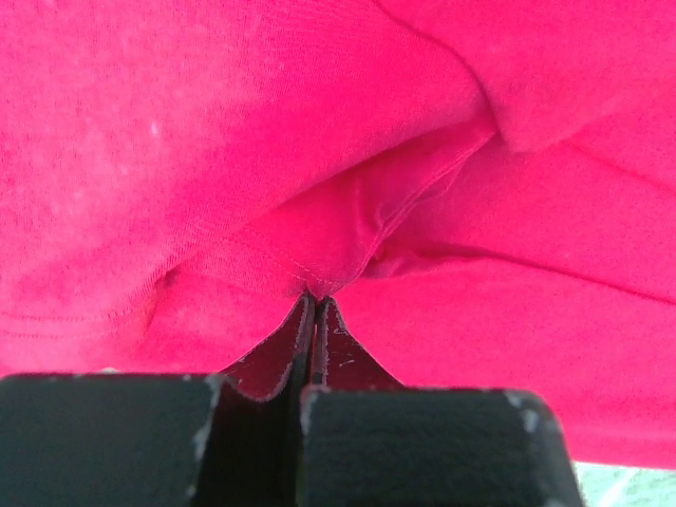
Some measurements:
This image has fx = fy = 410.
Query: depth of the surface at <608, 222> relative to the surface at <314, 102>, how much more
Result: About 49 millimetres
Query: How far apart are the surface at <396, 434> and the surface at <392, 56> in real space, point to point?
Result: About 118 millimetres
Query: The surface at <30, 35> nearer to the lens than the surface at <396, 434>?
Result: Nope
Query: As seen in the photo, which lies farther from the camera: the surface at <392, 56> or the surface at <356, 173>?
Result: The surface at <356, 173>
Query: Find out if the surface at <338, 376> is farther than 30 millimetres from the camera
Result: Yep
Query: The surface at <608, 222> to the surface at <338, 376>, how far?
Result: About 155 millimetres
